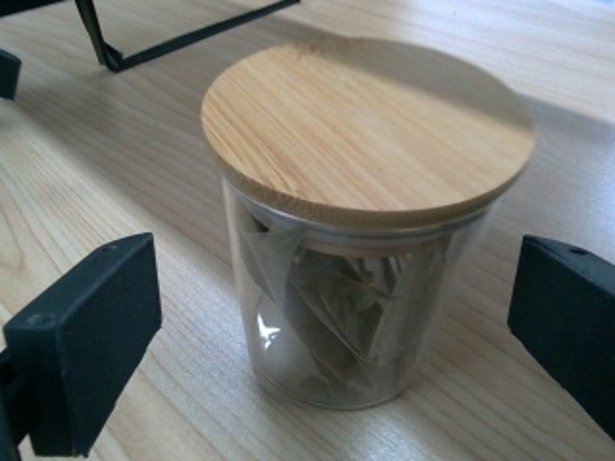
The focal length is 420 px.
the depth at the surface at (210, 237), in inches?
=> 7.0
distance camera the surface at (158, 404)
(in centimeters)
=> 12.8
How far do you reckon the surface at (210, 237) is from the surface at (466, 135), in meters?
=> 0.123
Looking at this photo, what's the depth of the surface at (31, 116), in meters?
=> 0.244
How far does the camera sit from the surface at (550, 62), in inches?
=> 11.8
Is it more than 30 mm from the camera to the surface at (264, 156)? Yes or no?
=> Yes.
